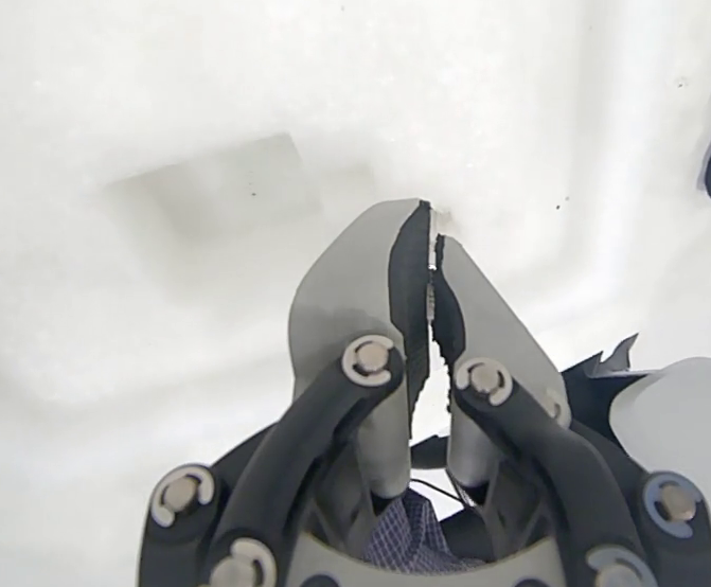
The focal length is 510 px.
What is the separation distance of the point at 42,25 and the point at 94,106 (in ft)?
0.07

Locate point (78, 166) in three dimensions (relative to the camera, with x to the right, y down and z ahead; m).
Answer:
(-0.079, -0.036, 0.152)

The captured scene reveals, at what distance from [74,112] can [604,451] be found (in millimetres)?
151

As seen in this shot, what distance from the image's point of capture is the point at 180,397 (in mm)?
227

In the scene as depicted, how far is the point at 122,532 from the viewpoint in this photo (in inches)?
10.85

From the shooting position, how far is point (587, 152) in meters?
0.21

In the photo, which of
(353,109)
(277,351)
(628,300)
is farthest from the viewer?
(628,300)

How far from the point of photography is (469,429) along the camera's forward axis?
0.09 meters

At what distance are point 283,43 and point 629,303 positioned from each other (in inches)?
10.70

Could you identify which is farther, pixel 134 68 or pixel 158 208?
pixel 158 208

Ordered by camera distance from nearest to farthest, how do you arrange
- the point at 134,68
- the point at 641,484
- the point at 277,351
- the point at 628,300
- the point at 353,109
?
the point at 641,484 → the point at 134,68 → the point at 353,109 → the point at 277,351 → the point at 628,300

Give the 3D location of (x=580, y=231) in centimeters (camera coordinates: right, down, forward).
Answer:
(11.4, -3.1, 24.4)

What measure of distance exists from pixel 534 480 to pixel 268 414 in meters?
0.19

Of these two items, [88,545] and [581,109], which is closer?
[581,109]

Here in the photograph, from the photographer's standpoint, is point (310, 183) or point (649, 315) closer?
point (310, 183)

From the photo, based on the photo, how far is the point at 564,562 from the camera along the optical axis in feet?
0.21

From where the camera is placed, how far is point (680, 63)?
193 millimetres

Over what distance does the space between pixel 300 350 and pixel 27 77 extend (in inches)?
4.04

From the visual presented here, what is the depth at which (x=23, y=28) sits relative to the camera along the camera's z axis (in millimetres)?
125

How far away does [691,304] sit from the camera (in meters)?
0.34

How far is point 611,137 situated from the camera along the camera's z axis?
20.8 cm

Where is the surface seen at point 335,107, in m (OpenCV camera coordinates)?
(-0.007, -0.060, 0.162)

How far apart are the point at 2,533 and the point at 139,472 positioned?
0.07 metres
